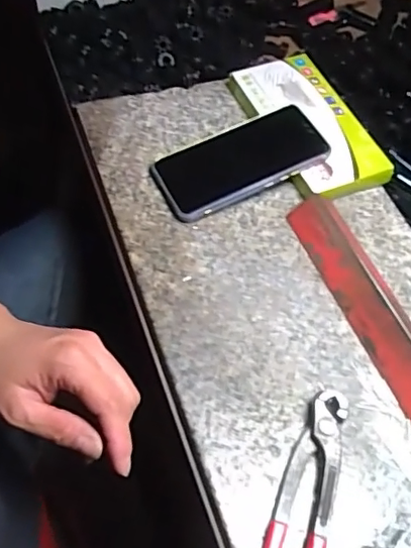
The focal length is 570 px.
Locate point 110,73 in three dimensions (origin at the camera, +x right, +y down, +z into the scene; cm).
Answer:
(-10.3, -21.9, 61.1)

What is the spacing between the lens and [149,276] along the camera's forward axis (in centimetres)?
47.9

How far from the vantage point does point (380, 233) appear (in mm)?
528

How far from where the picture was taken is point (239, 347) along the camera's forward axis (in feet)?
1.49

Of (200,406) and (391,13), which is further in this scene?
(391,13)

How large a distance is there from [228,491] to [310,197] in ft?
0.85

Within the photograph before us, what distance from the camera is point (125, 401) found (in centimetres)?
37.2

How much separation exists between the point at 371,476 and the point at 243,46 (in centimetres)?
48.6

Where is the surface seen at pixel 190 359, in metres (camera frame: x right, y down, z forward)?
(-0.011, 0.065, 0.445)

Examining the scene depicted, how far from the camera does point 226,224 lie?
0.52 meters

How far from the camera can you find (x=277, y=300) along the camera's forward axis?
0.48 m

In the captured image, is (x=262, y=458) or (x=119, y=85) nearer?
(x=262, y=458)

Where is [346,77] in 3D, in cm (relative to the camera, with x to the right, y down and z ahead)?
(16.2, -22.6, 63.5)

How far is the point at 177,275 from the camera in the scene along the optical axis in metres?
0.48

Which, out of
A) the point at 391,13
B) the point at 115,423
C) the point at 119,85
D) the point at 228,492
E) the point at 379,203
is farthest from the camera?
the point at 391,13

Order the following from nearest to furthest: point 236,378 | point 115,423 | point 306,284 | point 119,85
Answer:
1. point 115,423
2. point 236,378
3. point 306,284
4. point 119,85

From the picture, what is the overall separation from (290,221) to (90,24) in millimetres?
322

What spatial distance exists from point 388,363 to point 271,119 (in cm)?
25.6

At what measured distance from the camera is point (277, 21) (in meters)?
0.69

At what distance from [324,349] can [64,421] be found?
20.7 centimetres

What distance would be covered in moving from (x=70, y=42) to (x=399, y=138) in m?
0.37

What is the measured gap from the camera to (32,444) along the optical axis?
96.9 cm

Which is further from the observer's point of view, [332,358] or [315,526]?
[332,358]
